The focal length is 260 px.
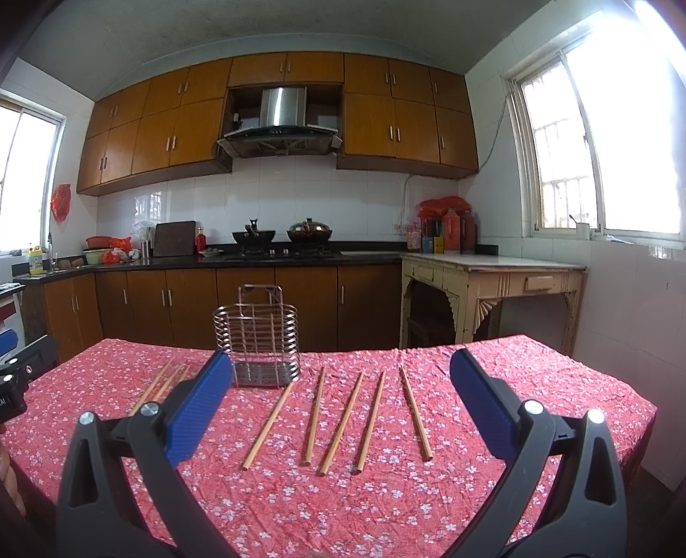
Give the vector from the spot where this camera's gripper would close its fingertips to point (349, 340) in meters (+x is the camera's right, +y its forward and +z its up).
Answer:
(0.045, 1.517, -0.347)

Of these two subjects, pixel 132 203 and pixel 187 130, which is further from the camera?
pixel 132 203

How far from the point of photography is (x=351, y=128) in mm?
1633

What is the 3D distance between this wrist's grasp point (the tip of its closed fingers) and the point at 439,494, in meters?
0.220

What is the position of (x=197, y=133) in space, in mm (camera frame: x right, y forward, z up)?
(-1051, 1495, 1069)

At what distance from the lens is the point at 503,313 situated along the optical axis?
1.635m

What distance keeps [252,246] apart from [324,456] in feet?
5.302

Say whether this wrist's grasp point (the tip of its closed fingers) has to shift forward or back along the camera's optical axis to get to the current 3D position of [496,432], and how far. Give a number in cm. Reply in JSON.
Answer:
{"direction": "back", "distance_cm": 6.3}

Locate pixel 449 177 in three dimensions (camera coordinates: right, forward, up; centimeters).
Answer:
(95.3, 208.5, 90.7)

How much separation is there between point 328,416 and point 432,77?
2424mm

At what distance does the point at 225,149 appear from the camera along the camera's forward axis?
164.1cm

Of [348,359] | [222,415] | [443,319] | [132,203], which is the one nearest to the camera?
[222,415]

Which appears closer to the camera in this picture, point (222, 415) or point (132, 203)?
point (222, 415)

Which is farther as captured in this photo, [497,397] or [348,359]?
[348,359]

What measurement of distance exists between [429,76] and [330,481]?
8.184ft

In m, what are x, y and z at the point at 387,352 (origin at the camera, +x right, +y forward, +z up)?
(0.104, 0.578, -0.164)

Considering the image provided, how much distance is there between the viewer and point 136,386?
0.344 metres

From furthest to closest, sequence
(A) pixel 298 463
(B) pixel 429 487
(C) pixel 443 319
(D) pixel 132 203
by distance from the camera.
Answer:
(D) pixel 132 203, (C) pixel 443 319, (A) pixel 298 463, (B) pixel 429 487

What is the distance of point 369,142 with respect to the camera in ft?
5.456

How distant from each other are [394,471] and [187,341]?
1.689 m

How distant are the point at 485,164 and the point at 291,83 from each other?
1609 millimetres

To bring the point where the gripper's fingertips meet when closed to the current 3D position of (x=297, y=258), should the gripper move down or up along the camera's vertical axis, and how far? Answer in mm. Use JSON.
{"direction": "up", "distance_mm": 167}

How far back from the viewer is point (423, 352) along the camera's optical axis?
57.5cm

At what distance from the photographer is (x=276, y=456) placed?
0.256 metres

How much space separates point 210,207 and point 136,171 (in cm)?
74.1

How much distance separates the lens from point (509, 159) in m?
1.416

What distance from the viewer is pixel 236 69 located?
144.7 centimetres
